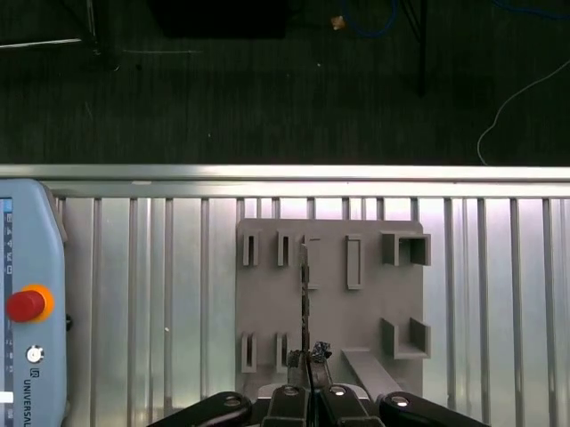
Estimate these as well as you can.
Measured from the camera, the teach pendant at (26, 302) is 12.6 in away.
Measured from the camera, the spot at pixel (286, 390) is 4.5 in away.
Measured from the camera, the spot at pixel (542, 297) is 15.9 in away.
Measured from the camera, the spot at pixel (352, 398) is 4.3 in away.
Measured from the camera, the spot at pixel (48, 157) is 46.8 in away.
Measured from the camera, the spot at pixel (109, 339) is 15.1 in away.
